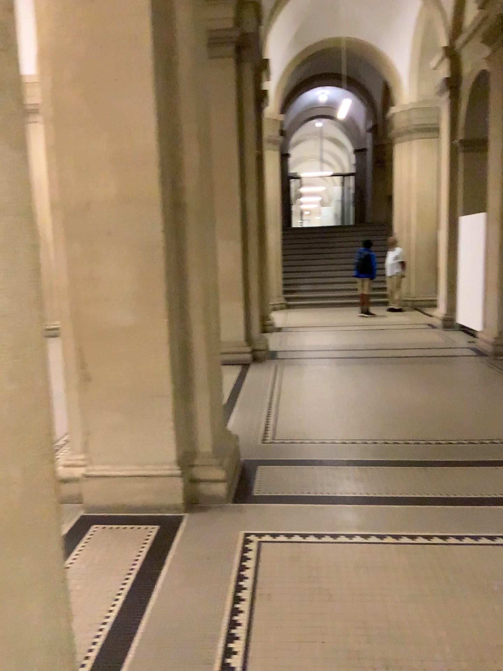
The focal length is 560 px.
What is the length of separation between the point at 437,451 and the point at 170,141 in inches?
111

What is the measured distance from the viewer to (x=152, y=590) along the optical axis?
8.23ft

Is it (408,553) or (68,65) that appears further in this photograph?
(68,65)

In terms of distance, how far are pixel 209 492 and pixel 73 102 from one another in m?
2.37

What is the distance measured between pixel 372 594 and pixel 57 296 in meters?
2.36

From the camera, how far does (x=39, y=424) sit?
110 cm

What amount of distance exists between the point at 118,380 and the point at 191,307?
23.7 inches

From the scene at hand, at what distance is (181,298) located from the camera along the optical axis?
10.7ft

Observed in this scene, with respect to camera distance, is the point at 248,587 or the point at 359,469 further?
the point at 359,469

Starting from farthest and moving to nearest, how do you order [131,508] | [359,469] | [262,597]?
[359,469]
[131,508]
[262,597]

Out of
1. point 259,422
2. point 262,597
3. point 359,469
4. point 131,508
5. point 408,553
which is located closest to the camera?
point 262,597

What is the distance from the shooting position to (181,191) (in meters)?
3.17

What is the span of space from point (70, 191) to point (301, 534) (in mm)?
2292

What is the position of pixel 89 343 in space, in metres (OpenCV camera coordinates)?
(-0.95, 0.06, 3.23)

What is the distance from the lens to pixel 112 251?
10.2 ft

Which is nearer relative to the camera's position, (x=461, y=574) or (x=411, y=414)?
(x=461, y=574)

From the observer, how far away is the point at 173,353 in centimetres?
325

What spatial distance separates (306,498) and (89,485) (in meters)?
1.31

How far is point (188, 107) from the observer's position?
3.13 metres

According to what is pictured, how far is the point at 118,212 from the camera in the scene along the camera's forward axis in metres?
3.07

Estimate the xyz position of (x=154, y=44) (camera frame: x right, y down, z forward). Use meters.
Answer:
(-0.52, -1.54, 2.96)

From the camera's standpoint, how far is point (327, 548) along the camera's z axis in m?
2.81

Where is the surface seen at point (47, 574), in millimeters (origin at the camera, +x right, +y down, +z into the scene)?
(-433, 507, 1175)
